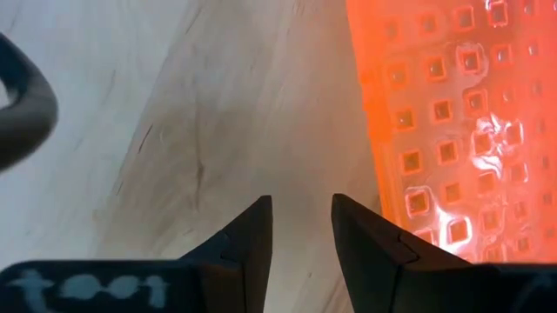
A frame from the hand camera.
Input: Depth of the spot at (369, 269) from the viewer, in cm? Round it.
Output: around 7 centimeters
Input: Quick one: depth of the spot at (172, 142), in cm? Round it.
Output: around 11 centimeters
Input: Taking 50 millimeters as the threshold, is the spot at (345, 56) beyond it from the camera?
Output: yep
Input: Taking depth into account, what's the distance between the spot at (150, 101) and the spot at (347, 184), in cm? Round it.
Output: around 8 centimeters
